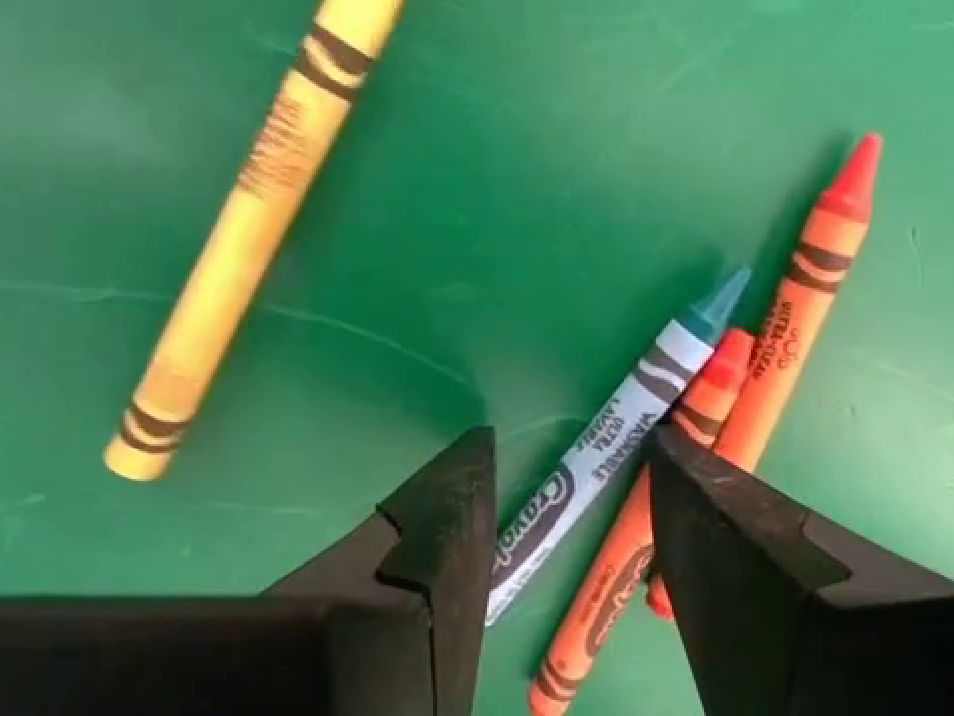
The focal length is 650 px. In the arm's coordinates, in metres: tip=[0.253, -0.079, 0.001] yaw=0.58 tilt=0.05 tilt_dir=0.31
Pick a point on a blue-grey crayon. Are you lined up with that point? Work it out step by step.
Blue-grey crayon: pixel (611, 456)
Going straight down, the gripper lands at: (581, 451)
Error right in the image ≈ 0.005 m
Error up in the image ≈ -0.001 m
Image right, in the arm's axes = (cos(yaw), sin(yaw)) = (cos(0.58), sin(0.58)) = (0.836, 0.548)
Image up, in the arm's axes = (-sin(yaw), cos(yaw)) = (-0.548, 0.836)
Move = error right · image right + error up · image up = 0.005 · (0.836, 0.548) + (-0.001) · (-0.548, 0.836) = (0.005, 0.002) m
Target = tip + move = (0.253, -0.079) + (0.005, 0.002) = (0.258, -0.077) m
Length of the move = √(0.005² + 0.002²) = 0.005 m
Lined up (within 0.02 m)? 0.005 < 0.02, so yes
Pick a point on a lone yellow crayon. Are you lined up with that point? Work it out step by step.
Lone yellow crayon: pixel (251, 235)
Going straight down, the gripper lands at: (581, 451)
Error right in the image ≈ -0.049 m
Error up in the image ≈ 0.039 m
Image right, in the arm's axes = (cos(yaw), sin(yaw)) = (cos(0.58), sin(0.58)) = (0.836, 0.548)
Image up, in the arm's axes = (-sin(yaw), cos(yaw)) = (-0.548, 0.836)
Move = error right · image right + error up · image up = -0.049 · (0.836, 0.548) + 0.039 · (-0.548, 0.836) = (-0.062, 0.006) m
Target = tip + move = (0.253, -0.079) + (-0.062, 0.006) = (0.191, -0.073) m
Length of the move = √((-0.062)² + 0.006²) = 0.062 m
Lined up (within 0.02 m)? 0.062 ≥ 0.02, so no
